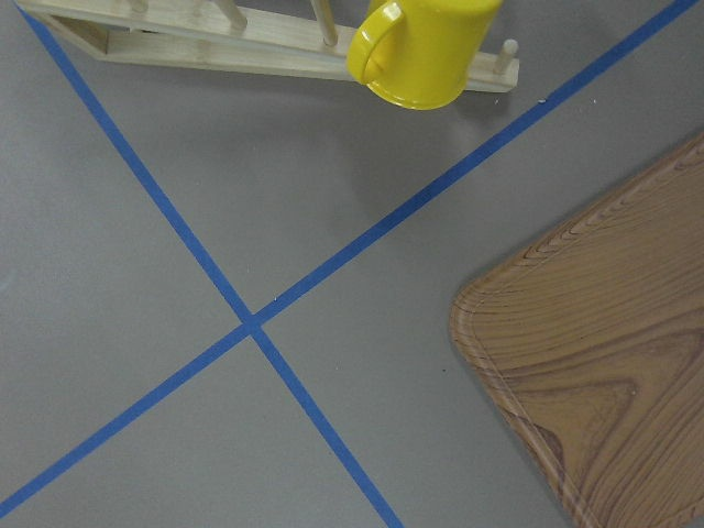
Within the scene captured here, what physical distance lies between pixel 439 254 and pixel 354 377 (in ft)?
0.358

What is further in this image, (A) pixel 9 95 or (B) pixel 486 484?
(A) pixel 9 95

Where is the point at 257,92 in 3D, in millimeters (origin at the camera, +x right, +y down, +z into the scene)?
(-69, -128, 377)

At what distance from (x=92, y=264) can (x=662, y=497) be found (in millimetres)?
443

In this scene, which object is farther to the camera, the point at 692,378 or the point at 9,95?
the point at 9,95

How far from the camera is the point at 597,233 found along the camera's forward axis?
345 millimetres

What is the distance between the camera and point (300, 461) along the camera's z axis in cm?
38.0

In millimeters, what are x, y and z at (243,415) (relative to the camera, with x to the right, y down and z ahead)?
(-81, 112, 383)

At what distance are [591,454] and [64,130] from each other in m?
0.452

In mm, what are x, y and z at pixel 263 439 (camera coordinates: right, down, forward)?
(-66, 130, 382)

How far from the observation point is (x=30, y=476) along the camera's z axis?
399 millimetres

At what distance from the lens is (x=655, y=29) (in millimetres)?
352

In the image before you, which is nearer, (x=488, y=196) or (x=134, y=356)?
(x=488, y=196)

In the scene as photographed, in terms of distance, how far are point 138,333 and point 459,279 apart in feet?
0.802

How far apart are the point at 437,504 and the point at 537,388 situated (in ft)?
0.367

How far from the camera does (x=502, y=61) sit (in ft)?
1.051

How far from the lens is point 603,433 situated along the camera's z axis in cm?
34.8

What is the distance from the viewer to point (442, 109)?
1.198 ft

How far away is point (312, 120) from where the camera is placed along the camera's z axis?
374 mm

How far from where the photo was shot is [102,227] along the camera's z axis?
389 mm

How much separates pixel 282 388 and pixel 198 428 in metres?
0.072
